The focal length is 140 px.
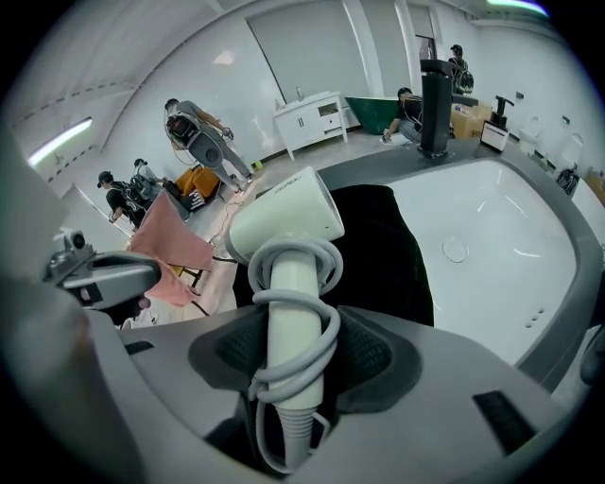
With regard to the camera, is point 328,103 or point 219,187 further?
point 219,187

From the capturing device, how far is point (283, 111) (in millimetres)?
1629

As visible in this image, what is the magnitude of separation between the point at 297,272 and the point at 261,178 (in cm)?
242.2

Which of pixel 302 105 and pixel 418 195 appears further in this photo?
pixel 302 105

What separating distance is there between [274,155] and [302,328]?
2.941 metres

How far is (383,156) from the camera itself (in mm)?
255

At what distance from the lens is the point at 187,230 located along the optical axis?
81.3cm

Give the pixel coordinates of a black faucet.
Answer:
[435,90]

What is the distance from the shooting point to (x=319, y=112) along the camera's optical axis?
1.684m

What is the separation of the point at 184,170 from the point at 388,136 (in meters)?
3.759

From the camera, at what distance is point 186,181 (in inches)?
91.10

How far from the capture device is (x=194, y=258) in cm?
84.5

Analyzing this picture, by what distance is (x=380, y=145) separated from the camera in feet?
5.550

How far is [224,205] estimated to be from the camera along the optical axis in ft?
6.959

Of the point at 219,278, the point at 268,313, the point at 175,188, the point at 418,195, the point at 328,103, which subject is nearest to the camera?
the point at 268,313

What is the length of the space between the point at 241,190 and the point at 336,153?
5.129ft

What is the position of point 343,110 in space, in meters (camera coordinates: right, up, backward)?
(0.661, 2.123, -1.900)

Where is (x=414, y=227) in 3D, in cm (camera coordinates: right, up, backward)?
(23.1, 1.9, -25.7)
